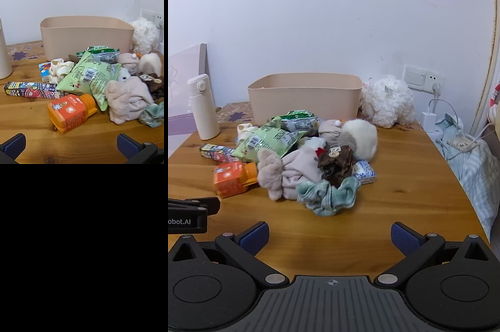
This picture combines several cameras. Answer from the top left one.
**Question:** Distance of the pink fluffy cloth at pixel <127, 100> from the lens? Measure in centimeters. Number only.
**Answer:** 22

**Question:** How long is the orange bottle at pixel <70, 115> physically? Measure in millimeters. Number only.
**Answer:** 87

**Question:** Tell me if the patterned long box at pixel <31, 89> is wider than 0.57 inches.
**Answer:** Yep.

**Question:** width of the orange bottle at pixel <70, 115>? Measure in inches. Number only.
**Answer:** 2

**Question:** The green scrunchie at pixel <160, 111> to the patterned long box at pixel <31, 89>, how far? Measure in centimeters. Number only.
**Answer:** 26

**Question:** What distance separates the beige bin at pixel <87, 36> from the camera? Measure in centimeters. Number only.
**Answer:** 36

